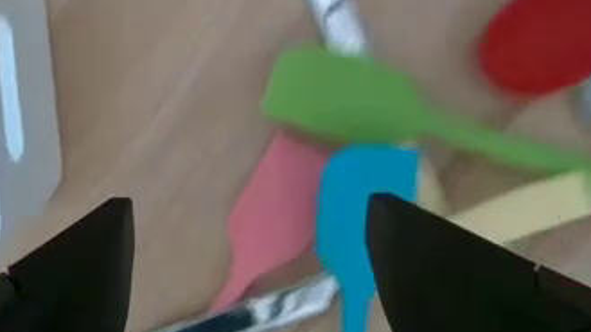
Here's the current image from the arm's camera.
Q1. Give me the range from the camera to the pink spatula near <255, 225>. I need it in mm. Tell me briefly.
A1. 276 mm, roughly.

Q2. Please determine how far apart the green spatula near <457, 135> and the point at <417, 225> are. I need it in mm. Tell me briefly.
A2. My estimate is 170 mm.

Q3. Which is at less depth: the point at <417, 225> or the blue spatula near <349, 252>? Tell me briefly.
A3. Closer: the point at <417, 225>

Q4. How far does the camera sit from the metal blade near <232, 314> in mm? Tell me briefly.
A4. Its depth is about 280 mm.

